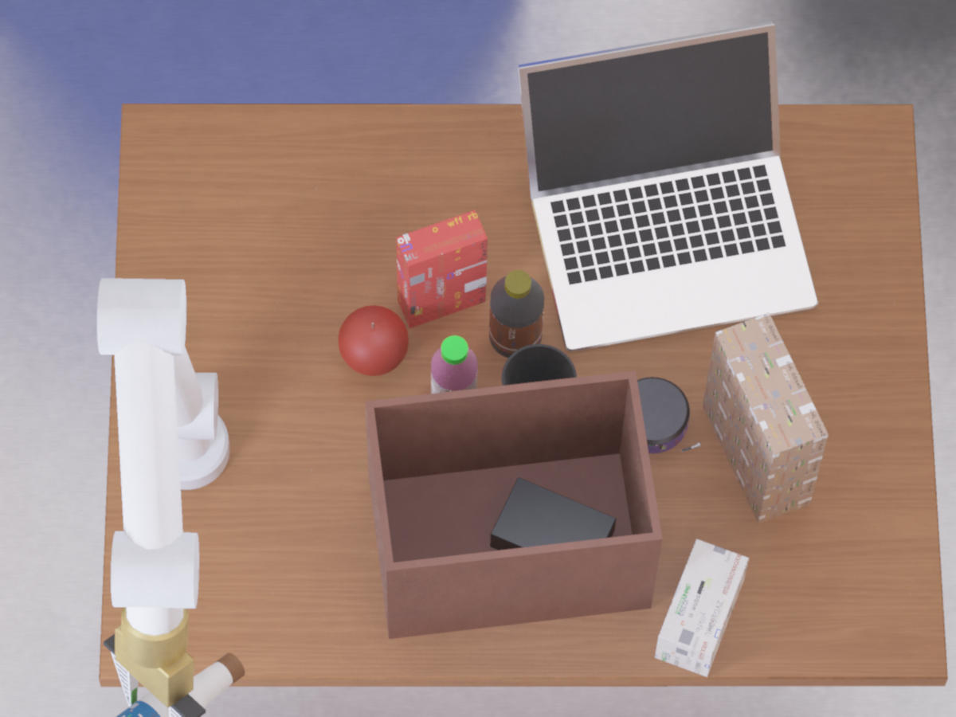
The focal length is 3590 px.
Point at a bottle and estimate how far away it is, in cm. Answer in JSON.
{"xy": [515, 313], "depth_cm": 409.6}
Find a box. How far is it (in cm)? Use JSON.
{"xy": [441, 268], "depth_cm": 409.4}
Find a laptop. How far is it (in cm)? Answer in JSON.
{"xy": [663, 188], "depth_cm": 427.5}
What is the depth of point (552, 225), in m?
4.254
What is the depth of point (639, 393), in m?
4.143
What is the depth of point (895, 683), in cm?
405.8
